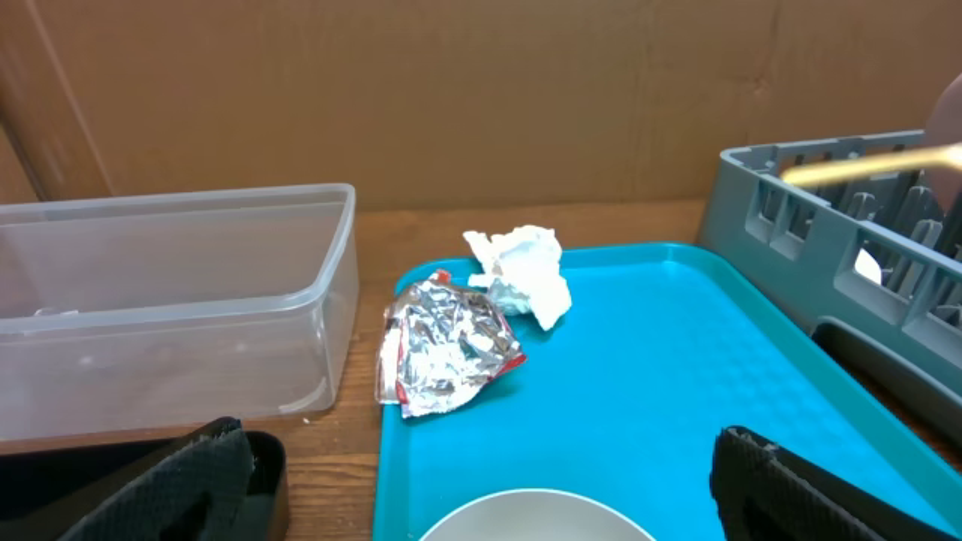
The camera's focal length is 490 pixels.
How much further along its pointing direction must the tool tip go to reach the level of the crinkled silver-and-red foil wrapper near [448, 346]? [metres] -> Estimated 0.196 metres.
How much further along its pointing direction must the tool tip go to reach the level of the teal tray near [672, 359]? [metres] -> Estimated 0.223 metres.
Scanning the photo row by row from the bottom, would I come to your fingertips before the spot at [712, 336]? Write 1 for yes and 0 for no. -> 1.
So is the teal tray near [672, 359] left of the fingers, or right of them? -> Easy: right.
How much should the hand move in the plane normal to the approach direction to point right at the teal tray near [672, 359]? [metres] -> The in-plane displacement from the gripper axis to the teal tray near [672, 359] amounts to 0.139 metres to the right and 0.143 metres down.
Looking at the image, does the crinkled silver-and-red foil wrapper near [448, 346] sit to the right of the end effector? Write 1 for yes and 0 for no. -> 0
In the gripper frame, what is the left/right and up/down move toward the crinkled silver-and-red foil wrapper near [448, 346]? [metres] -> Go 0.023 metres to the left and 0.112 metres down.
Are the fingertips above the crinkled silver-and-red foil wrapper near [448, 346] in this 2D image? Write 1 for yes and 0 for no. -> 0.
